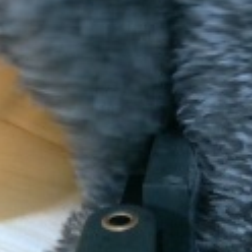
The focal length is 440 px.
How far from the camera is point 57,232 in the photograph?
160 millimetres

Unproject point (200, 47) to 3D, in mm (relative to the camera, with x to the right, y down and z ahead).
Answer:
(15, -16, 88)

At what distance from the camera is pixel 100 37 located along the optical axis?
3.36 inches

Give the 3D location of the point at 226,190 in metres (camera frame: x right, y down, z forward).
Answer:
(0.020, 0.013, 0.086)

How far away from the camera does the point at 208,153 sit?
0.088m

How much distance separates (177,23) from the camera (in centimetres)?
8.9

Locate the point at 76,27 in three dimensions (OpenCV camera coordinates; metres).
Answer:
(-0.009, -0.018, 0.083)

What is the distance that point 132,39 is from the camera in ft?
0.288

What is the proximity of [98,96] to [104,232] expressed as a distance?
0.029m

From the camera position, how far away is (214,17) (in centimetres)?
8.5

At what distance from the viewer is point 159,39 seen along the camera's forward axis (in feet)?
0.295

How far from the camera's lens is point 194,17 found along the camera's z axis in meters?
0.087

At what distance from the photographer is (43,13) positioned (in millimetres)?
80

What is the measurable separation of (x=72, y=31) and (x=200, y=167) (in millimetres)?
36
